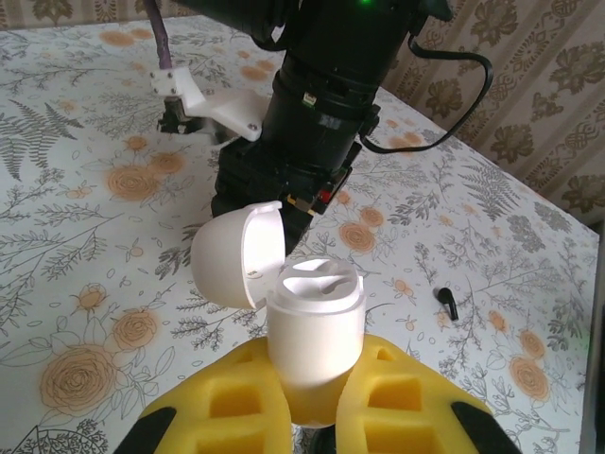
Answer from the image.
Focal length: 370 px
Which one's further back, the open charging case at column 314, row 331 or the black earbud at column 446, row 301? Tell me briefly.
It's the black earbud.
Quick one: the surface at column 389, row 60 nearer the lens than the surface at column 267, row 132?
yes
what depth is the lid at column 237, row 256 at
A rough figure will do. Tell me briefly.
69 millimetres.
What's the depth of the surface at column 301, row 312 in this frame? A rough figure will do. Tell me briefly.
I'd estimate 69 millimetres.
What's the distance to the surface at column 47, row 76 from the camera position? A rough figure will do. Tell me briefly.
The depth is 387 millimetres.
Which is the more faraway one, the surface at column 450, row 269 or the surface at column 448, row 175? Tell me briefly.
The surface at column 448, row 175.
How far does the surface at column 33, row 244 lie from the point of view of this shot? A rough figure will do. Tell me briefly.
The surface at column 33, row 244 sits about 265 millimetres away.
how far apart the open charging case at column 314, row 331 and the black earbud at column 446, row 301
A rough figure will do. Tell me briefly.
My estimate is 319 millimetres.
